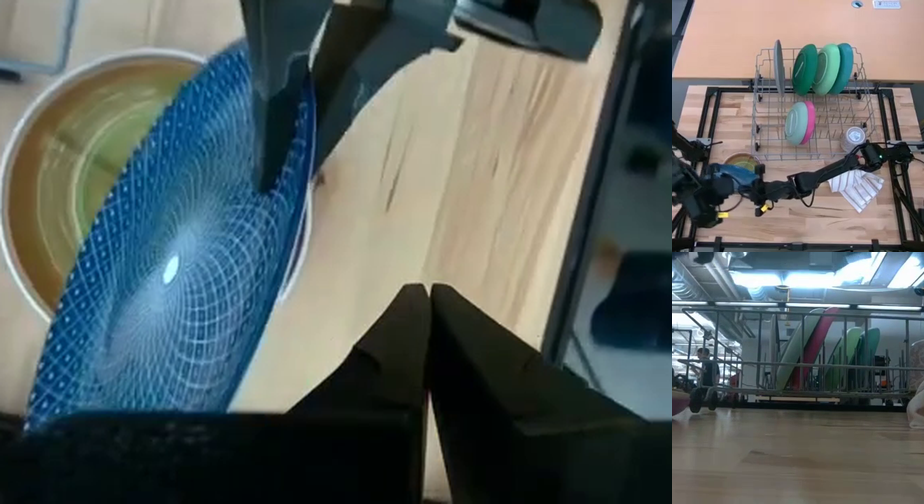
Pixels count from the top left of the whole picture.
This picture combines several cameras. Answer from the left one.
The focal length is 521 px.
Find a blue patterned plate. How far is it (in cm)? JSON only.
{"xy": [174, 288], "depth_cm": 18.4}
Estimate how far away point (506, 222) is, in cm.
36.8
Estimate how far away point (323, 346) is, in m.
0.366
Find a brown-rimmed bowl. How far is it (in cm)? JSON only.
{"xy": [71, 168], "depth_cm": 32.6}
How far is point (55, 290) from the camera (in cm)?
32.5
